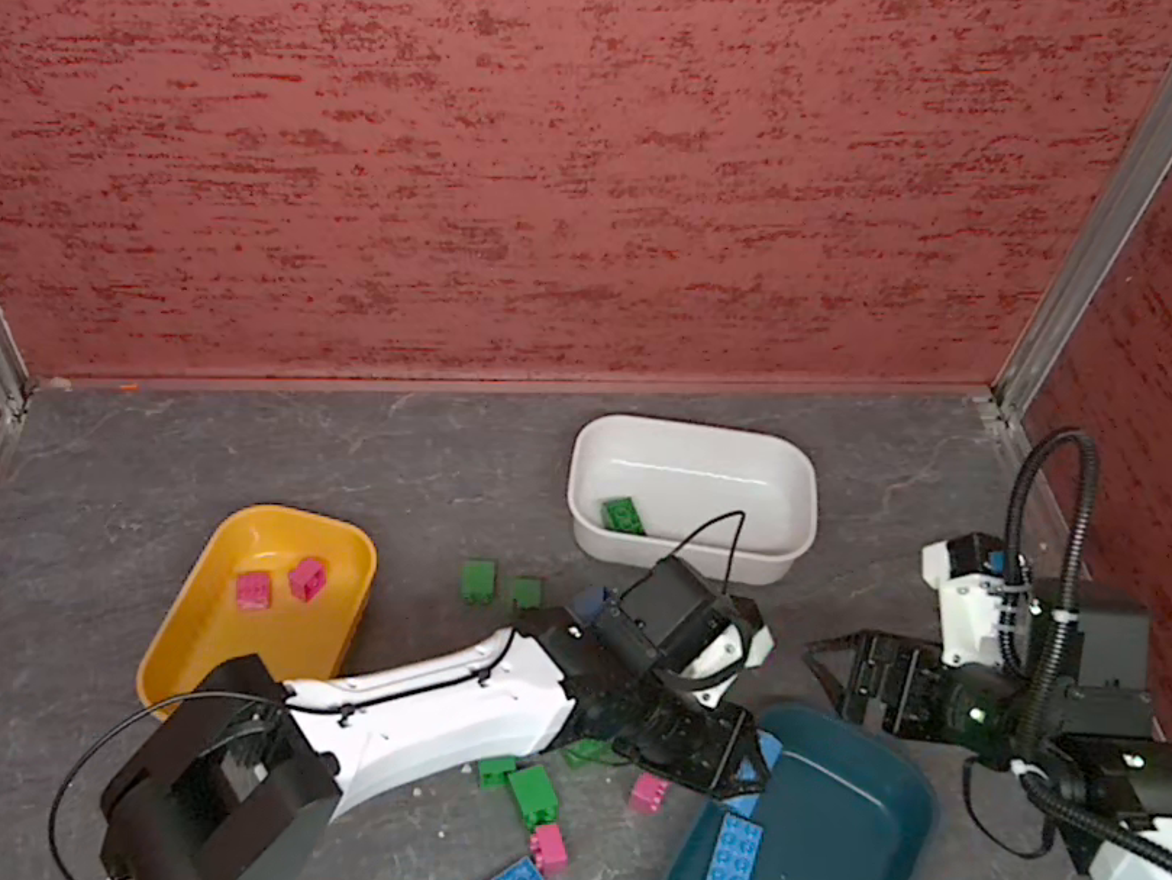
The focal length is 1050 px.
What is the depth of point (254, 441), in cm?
120.2
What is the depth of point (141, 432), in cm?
120.7
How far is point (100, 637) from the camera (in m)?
1.031
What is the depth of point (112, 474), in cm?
116.5
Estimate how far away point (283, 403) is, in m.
1.240
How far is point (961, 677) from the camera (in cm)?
70.6
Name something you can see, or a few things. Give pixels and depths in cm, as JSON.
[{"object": "green brick", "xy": [536, 805], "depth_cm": 88.8}]
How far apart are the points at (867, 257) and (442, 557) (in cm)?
56.4
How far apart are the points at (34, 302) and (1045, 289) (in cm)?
114.3
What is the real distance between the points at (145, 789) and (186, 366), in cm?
83.3
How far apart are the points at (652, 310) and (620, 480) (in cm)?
20.2
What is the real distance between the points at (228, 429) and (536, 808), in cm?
57.7
